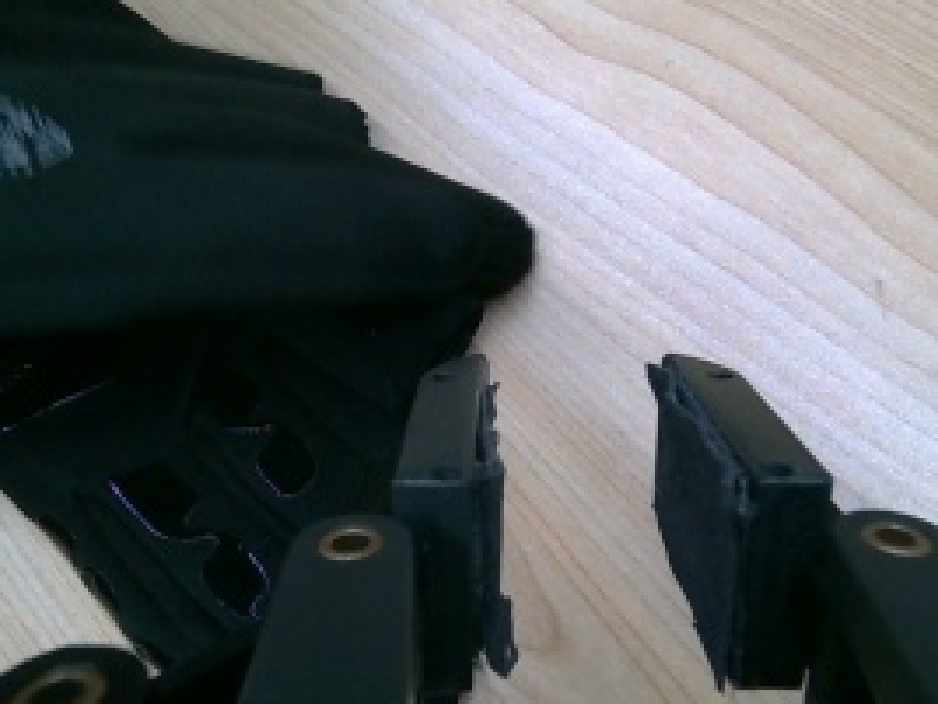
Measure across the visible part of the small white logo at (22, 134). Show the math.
Actual size ~ 1.1 cm
Opposite edges: (12, 175), (30, 107)
Size in pixels = sqrt((30 - 12)**2 + (175 - 107)**2) = 70 px
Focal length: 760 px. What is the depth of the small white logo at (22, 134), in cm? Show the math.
Depth = focal length * actual size / size in pixels = 760 * 1.1 / 70 = 11.9 cm
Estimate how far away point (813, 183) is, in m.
0.177
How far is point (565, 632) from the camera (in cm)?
14.8
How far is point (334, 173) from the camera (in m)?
0.138
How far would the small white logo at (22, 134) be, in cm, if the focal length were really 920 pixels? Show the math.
Depth = focal length * actual size / size in pixels = 920 * 1.1 / 70 = 14.5 cm
